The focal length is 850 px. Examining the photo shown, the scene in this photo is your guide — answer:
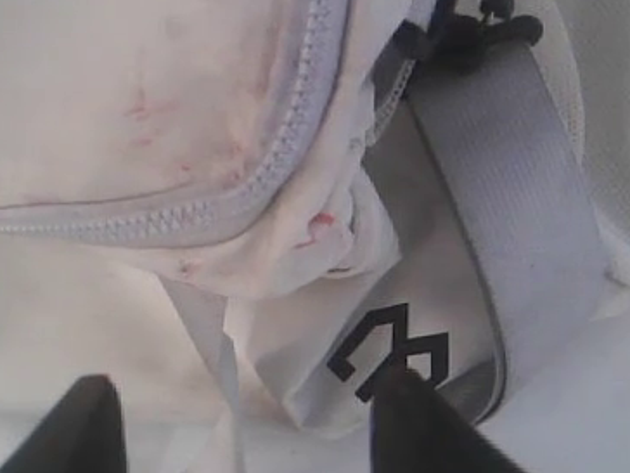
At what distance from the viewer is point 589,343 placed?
0.313 metres

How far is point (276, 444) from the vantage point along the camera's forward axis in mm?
322

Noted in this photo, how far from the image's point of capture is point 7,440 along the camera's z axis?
0.337 metres

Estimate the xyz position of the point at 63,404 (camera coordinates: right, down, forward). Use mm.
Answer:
(-31, 21, 104)

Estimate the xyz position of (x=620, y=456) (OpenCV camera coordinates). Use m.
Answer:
(0.104, 0.076, 0.310)

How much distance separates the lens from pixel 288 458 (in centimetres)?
32.1

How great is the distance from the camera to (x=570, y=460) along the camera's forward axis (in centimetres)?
31.2

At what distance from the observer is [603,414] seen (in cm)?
31.2

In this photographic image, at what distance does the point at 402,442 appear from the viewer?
0.326ft

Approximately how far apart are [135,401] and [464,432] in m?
0.240

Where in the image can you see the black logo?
[390, 349]

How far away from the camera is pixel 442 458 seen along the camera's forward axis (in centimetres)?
9.3
